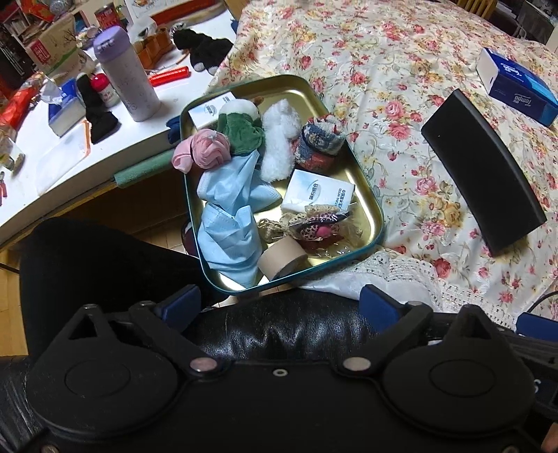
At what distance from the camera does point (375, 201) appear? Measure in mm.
279 millimeters
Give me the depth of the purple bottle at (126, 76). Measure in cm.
30.5 centimeters
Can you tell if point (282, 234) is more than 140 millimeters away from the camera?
yep
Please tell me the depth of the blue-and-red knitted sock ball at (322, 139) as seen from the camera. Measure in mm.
274 millimeters
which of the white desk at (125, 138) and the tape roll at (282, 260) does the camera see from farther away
the white desk
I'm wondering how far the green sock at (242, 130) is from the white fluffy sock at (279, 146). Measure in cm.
4.8 centimeters
